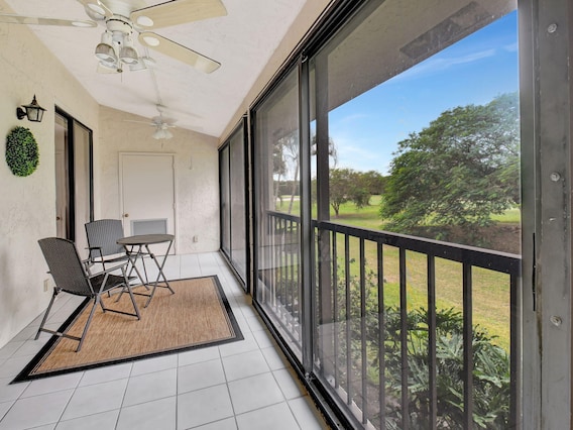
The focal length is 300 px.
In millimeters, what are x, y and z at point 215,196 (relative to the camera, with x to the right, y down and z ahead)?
(-1450, -383, 6193)

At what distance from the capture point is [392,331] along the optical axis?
131 centimetres

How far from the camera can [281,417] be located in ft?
5.32

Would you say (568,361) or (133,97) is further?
(133,97)

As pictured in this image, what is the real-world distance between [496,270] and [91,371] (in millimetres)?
2435

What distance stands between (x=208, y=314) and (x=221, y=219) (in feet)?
11.2

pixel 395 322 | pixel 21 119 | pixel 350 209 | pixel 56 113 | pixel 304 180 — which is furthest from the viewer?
pixel 56 113

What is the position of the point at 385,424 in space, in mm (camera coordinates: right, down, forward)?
(443, 930, 1335)

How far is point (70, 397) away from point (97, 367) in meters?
0.31

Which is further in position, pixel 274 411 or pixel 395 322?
pixel 274 411

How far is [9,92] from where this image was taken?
8.28 ft

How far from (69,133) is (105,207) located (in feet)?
5.59

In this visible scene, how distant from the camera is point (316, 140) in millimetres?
1800

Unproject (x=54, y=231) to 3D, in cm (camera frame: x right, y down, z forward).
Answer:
(-250, 18, 330)

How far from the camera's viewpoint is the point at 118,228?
3861 mm

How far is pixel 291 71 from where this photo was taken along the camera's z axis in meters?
2.08

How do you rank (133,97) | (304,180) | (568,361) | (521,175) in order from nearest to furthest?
(568,361)
(521,175)
(304,180)
(133,97)

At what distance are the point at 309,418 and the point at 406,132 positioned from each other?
1.52 metres

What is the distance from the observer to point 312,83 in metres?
1.84

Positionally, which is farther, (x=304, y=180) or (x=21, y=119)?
(x=21, y=119)

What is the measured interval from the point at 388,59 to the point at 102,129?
5575mm

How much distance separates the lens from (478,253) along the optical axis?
0.87 m

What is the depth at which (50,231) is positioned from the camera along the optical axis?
3.22 meters
